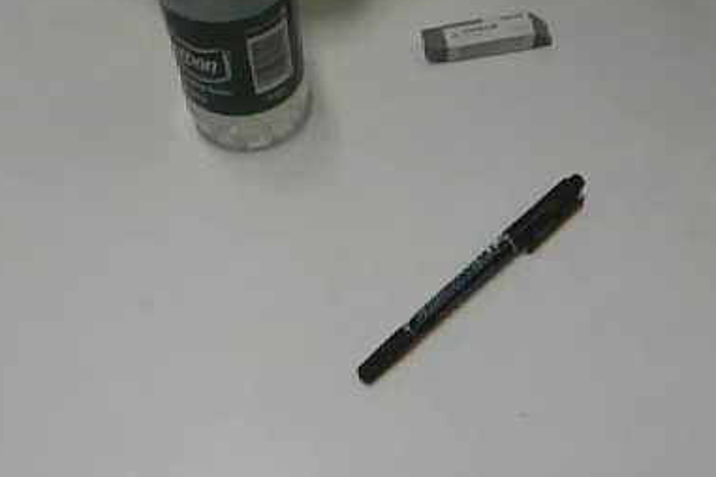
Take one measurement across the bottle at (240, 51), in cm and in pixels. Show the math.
Physical size ≈ 5.5 cm
Edge pixels: (174, 59), (301, 45)
Size in the image = sqrt((301 - 174)^2 + (59 - 45)^2) = 128 px
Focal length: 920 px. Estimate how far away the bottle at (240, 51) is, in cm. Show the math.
Distance = focal length * physical size / size in the image = 920 * 5.5 / 128 = 39.5 cm
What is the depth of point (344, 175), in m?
0.428
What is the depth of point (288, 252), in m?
0.409
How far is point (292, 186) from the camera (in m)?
0.426
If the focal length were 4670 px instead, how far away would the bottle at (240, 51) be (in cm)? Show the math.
Distance = focal length * physical size / size in the image = 4670 * 5.5 / 128 = 200.7 cm
